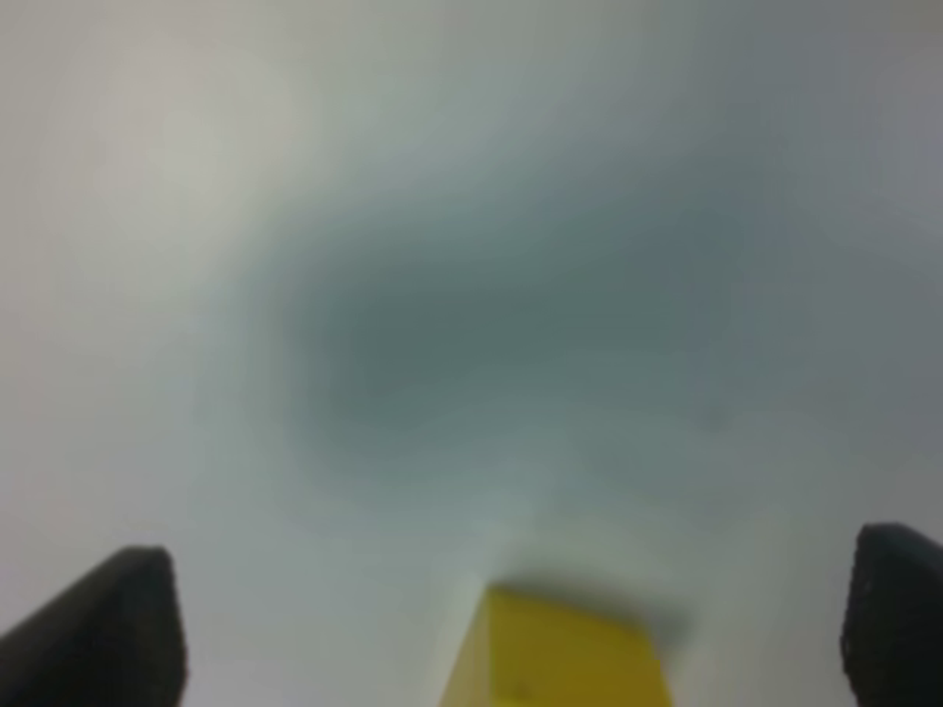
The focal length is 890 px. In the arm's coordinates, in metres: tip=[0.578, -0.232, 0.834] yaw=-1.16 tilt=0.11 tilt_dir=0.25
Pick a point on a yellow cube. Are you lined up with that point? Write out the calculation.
Yellow cube: pixel (560, 656)
Spot straight below the gripper: (469, 403)
Gap right in the image: about 0.020 m
Gap up in the image: about -0.057 m
Image right, in the arm's axes = (cos(yaw), sin(yaw)) = (cos(-1.16), sin(-1.16)) = (0.399, -0.917)
Image up, in the arm's axes = (-sin(yaw), cos(yaw)) = (0.917, 0.399)
Move = gap right * image right + gap up * image up = 0.020 * (0.399, -0.917) + (-0.057) * (0.917, 0.399) = (-0.044, -0.041) m
Goal = tip + move = (0.578, -0.232) + (-0.044, -0.041) = (0.534, -0.273) m
Length of the move = sqrt((-0.044)^2 + (-0.041)^2) = 0.060 m
Lined up (within 0.02 m)? 0.060 >= 0.02, so no
